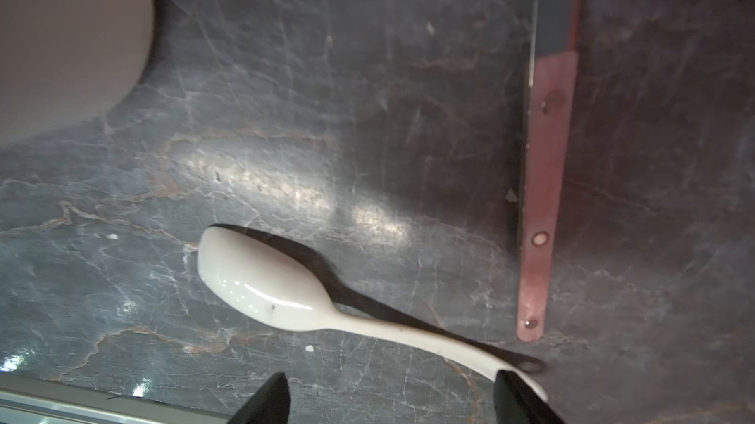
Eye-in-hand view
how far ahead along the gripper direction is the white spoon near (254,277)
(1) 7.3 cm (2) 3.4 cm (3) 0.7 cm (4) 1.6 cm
(2)
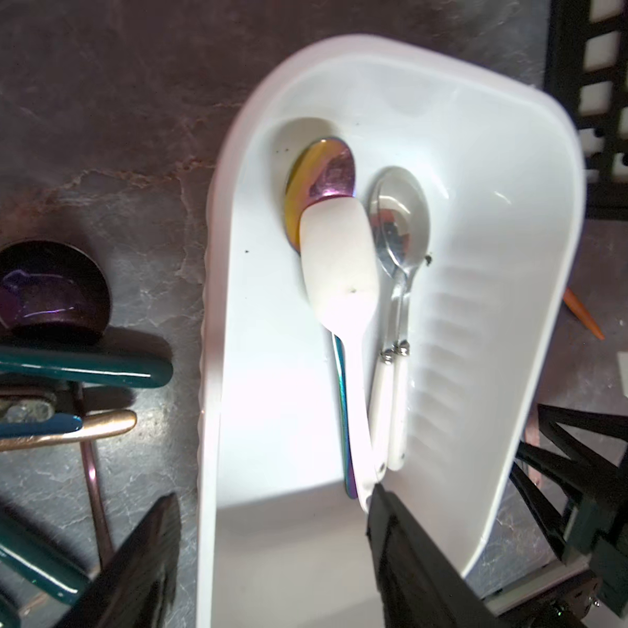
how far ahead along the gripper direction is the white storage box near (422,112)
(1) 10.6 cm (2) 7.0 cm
(1)
